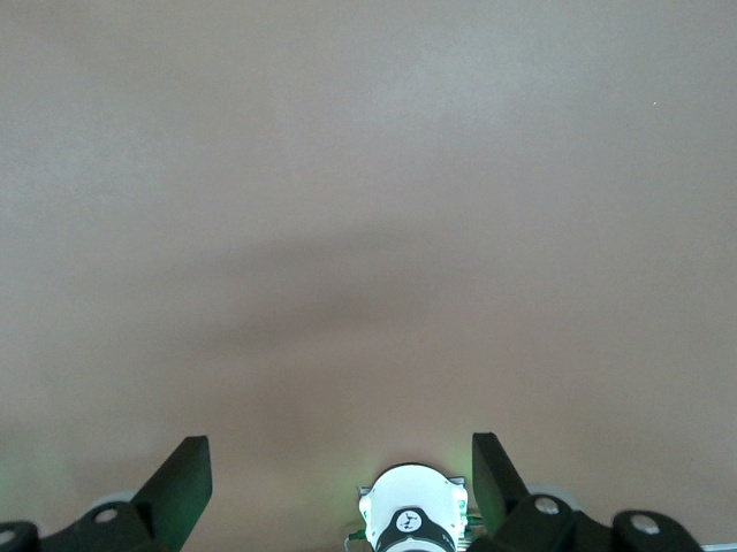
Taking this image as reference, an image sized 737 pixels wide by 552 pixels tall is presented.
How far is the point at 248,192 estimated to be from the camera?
65.0cm

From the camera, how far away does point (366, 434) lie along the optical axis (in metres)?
0.753

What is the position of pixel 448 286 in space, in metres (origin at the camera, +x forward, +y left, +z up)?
(0.670, -0.116, -0.014)

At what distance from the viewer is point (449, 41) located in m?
0.577

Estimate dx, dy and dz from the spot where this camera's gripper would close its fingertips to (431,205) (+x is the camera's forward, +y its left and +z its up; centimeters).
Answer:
(47.4, -9.6, 16.4)

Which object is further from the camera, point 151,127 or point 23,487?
point 23,487

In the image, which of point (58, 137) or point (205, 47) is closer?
point (205, 47)

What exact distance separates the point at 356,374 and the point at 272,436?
193 millimetres

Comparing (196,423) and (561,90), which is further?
(196,423)

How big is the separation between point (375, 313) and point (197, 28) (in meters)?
0.468

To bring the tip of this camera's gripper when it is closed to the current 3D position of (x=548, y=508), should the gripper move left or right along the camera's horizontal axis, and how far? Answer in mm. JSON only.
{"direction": "right", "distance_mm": 52}

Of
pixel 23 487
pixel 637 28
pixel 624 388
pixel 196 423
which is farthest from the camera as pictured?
pixel 23 487

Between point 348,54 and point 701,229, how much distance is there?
548 millimetres

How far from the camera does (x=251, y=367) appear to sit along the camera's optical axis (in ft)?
2.396

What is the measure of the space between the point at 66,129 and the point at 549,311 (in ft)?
2.494

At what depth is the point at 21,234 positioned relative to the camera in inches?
27.11

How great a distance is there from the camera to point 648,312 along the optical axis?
661mm

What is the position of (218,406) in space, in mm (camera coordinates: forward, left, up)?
(755, 260, -219)

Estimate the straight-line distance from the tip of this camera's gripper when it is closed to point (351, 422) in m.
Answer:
0.613

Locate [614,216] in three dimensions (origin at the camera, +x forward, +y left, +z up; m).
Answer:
(0.626, -0.343, 0.086)

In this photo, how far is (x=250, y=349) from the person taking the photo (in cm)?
72.1

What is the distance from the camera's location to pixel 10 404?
2.564ft

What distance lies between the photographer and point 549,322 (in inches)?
26.61

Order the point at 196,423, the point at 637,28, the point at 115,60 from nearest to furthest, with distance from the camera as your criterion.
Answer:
1. the point at 637,28
2. the point at 115,60
3. the point at 196,423

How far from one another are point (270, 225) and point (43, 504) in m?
0.720

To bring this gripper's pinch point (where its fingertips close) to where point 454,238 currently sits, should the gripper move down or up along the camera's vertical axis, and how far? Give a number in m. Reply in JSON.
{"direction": "up", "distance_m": 0.117}

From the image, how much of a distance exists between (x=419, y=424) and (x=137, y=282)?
0.511 m
